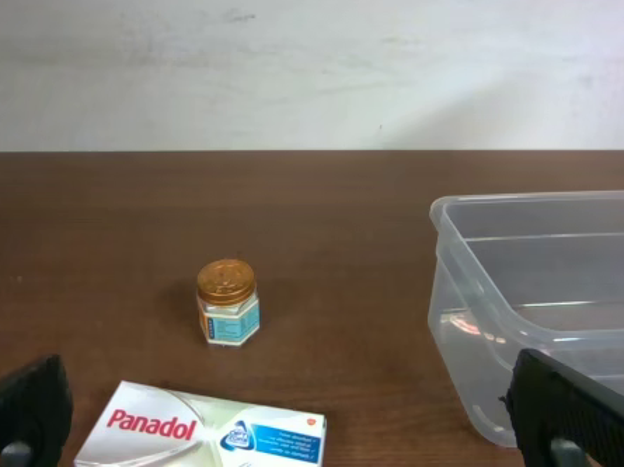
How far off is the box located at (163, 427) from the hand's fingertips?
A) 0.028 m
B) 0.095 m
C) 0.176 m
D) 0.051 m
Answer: C
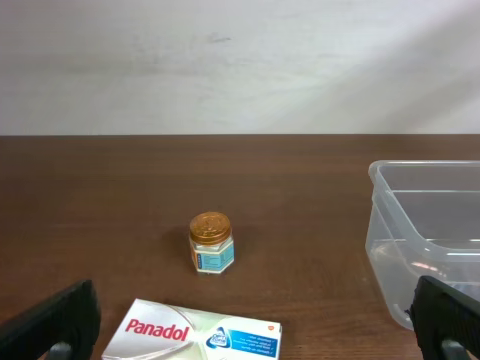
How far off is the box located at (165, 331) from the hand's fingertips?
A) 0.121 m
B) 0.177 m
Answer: B
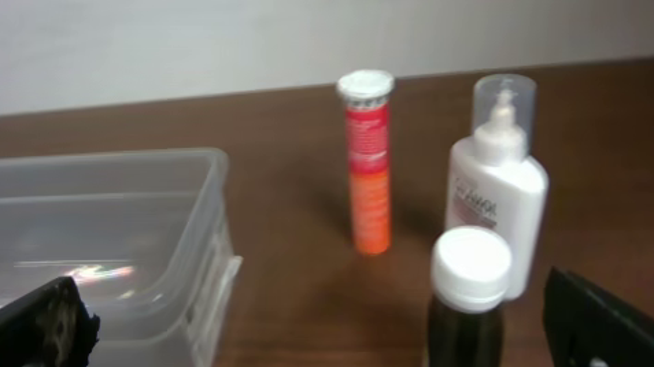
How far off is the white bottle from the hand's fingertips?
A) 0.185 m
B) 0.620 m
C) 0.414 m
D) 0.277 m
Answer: A
